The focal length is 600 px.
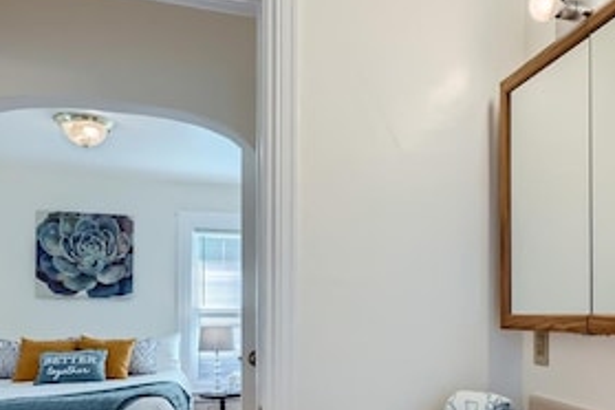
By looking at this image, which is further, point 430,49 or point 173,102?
point 173,102

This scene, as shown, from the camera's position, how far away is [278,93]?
159cm

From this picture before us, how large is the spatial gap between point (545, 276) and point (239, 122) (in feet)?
4.59

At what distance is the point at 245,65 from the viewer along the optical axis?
249cm

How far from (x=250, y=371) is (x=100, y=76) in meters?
1.17

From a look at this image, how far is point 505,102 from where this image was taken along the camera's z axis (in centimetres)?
161

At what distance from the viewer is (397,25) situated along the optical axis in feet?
5.52

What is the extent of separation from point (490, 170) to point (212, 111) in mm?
1163

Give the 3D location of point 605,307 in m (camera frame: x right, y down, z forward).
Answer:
(0.66, 0.22, 1.20)

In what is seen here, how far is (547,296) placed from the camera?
1.39m

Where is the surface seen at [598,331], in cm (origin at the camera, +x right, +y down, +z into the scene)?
(64, 27, 118)

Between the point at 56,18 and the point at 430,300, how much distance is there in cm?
163

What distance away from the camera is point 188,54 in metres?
2.45

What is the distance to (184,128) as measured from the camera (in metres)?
4.28

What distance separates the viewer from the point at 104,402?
138 inches

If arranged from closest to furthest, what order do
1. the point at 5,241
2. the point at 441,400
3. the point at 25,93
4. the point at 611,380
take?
the point at 611,380, the point at 441,400, the point at 25,93, the point at 5,241

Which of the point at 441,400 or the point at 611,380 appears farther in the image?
the point at 441,400

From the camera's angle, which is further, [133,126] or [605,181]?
[133,126]

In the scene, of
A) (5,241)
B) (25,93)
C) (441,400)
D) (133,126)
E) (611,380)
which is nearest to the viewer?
(611,380)

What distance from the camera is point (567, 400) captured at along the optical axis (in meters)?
1.37

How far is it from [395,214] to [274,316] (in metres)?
0.42

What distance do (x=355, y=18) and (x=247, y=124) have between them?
0.87m

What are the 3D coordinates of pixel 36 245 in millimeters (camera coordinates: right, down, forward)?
(-2181, 396, 5498)
